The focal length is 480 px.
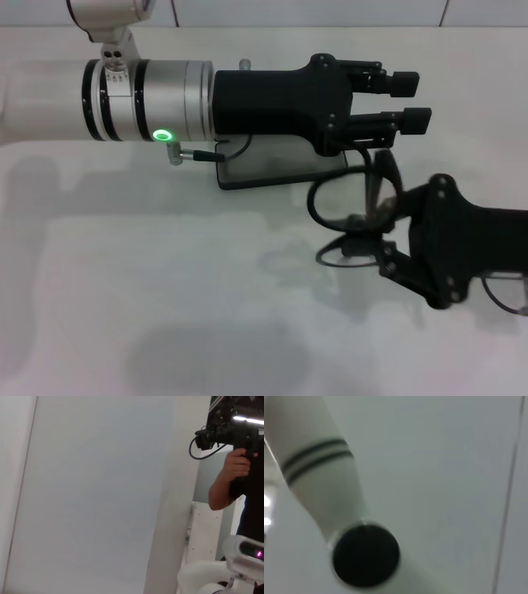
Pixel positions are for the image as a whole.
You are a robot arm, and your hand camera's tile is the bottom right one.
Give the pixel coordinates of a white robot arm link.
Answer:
(370, 556)

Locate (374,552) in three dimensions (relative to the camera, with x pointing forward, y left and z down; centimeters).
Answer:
(43.7, 1.9, 5.3)

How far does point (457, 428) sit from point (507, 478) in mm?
112

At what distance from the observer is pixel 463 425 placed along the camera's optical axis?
0.77 meters

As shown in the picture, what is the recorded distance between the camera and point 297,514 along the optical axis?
0.72 m

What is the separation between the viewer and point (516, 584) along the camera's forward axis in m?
0.74

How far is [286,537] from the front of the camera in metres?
0.72

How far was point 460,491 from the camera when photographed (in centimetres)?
75.9

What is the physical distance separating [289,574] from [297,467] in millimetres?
318

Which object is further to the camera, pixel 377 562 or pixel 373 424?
pixel 373 424

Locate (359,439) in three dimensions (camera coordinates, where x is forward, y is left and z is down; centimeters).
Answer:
(76.6, 5.8, -8.8)

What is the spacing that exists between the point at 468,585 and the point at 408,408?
0.29 m

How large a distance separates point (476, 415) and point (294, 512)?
1.062 feet

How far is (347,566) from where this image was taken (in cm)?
43.7

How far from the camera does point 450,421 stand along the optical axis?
77.4cm

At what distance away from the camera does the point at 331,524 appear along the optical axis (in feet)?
1.46

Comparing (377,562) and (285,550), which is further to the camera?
(285,550)
